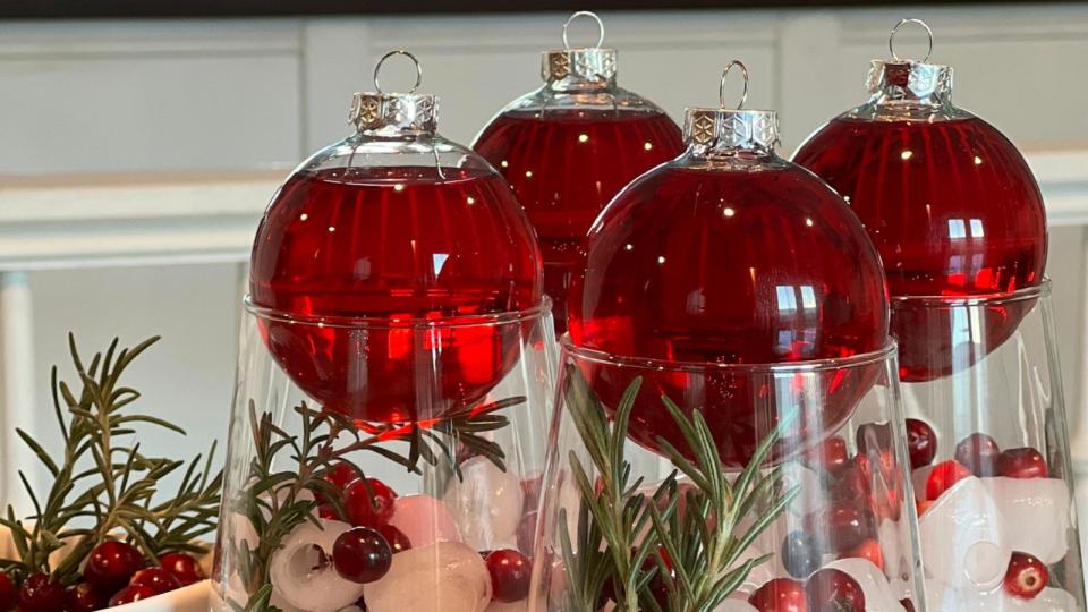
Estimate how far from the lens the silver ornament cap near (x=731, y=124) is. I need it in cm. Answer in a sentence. I'd say 58.9 cm.
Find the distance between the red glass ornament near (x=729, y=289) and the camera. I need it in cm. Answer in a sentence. It's 55.7 cm away.
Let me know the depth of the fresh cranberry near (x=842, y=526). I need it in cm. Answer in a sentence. It's 55.3 cm away.
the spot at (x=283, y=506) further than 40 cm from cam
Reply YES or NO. YES
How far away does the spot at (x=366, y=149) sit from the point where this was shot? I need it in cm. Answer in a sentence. That's 63.6 cm.
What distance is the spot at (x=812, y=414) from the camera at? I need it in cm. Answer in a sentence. I'd say 54.7 cm.
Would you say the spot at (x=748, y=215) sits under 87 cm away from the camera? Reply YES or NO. YES
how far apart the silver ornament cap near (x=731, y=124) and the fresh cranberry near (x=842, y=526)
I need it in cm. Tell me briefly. roughly 11.0 cm
